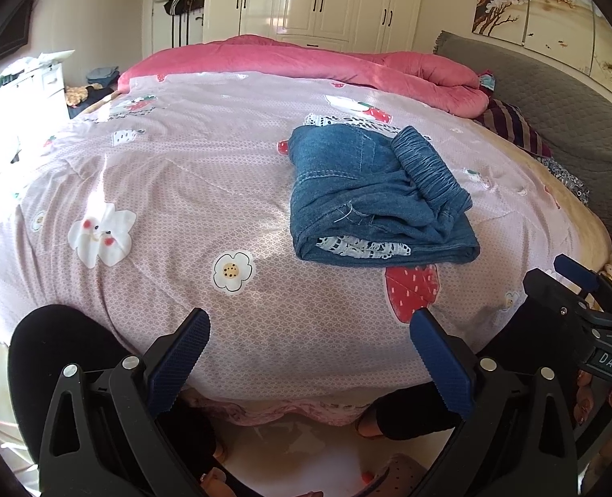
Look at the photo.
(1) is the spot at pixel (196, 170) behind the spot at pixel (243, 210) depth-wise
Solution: Yes
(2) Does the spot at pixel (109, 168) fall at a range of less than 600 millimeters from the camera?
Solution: Yes
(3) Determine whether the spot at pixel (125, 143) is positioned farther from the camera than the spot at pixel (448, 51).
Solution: No
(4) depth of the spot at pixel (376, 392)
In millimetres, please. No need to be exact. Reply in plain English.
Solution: The spot at pixel (376, 392) appears at a camera distance of 232 millimeters.
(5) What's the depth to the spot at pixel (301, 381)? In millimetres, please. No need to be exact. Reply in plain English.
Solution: From where the picture was taken, the spot at pixel (301, 381) is about 190 millimeters away.
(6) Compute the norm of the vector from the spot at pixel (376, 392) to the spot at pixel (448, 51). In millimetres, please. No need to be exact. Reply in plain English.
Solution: The vector from the spot at pixel (376, 392) to the spot at pixel (448, 51) has a length of 2420 millimeters.
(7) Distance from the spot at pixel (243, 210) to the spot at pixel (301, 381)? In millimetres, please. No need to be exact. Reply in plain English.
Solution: A straight line from the spot at pixel (301, 381) to the spot at pixel (243, 210) would be 160 millimeters long.
